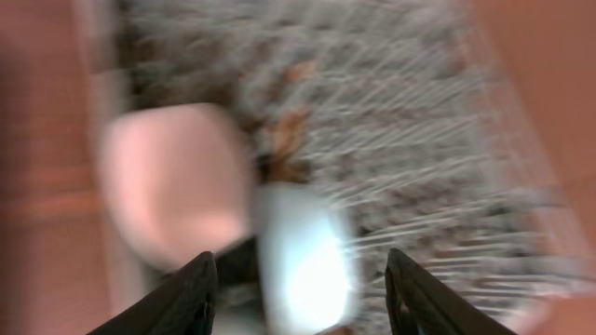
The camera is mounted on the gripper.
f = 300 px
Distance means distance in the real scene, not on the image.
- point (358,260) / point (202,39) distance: 29.5 centimetres
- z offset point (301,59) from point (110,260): 12.2 centimetres
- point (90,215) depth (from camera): 24.8 centimetres
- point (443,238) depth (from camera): 38.7 centimetres
